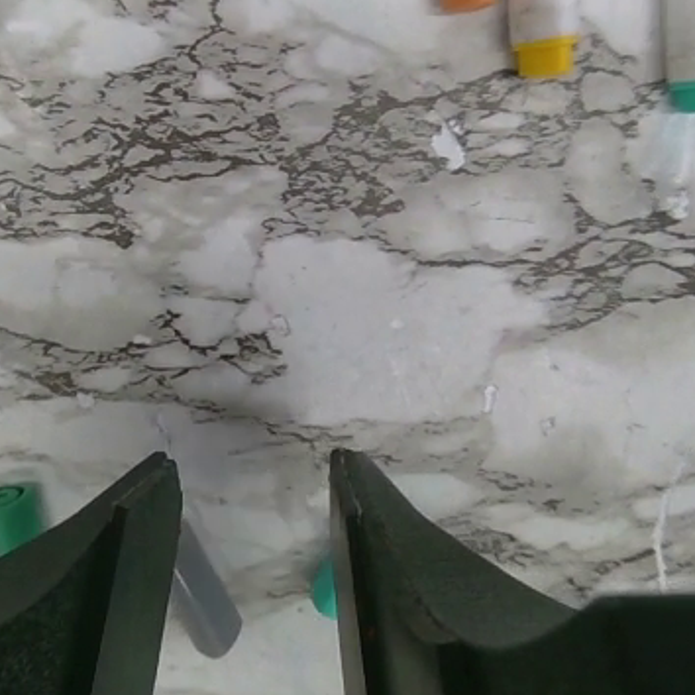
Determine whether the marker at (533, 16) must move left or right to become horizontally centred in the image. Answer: Left.
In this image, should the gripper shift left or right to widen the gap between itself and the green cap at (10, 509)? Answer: Right.
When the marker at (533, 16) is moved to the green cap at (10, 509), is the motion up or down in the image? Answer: Down.
